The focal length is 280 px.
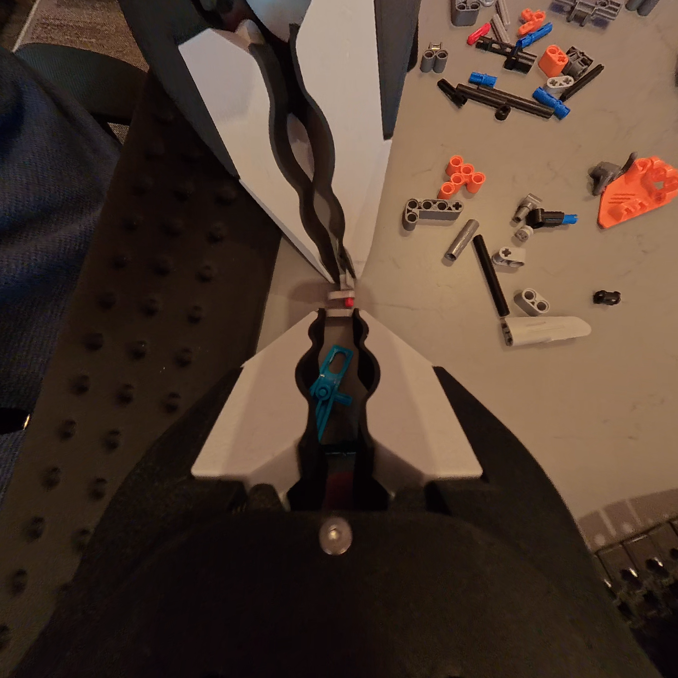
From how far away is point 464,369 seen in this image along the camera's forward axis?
0.491 feet

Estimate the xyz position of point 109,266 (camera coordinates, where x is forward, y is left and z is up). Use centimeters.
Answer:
(14.8, 12.0, 3.8)

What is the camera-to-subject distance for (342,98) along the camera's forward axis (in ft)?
0.313

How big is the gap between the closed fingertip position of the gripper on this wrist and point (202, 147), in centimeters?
11.8

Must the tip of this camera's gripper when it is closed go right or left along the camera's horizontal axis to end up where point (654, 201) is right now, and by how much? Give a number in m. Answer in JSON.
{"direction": "right", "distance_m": 0.172}

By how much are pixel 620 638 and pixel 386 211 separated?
174 mm

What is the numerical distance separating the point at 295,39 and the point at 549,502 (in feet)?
0.462

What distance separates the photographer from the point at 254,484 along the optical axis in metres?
0.062

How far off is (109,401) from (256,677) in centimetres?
14.0

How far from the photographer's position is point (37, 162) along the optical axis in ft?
0.521

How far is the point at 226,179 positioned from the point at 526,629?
190 mm

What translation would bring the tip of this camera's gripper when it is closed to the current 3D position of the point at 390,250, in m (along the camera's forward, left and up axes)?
(0.011, -0.029, 0.036)

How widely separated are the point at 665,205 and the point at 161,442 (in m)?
0.261

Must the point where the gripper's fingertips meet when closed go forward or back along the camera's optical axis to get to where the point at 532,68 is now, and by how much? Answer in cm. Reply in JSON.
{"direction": "forward", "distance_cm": 2.5}

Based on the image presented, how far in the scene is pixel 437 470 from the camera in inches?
2.52

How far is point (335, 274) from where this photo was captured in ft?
0.498

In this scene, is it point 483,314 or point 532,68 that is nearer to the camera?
point 483,314

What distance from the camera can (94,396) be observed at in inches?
5.36

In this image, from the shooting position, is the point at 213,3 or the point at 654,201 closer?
the point at 213,3

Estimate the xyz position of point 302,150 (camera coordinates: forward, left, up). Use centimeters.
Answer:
(15.2, 2.0, 10.0)

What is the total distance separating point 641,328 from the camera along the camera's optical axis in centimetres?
14.8

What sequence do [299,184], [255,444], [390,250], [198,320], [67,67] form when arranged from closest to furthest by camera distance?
1. [255,444]
2. [299,184]
3. [198,320]
4. [390,250]
5. [67,67]

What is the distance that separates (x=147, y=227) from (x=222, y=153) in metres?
0.068

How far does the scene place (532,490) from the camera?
0.199ft

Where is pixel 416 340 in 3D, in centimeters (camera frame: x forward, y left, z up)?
(15.4, -4.2, -0.1)

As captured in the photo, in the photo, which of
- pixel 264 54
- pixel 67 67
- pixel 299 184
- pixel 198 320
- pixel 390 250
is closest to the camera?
pixel 264 54

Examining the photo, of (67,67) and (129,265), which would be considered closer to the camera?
(129,265)
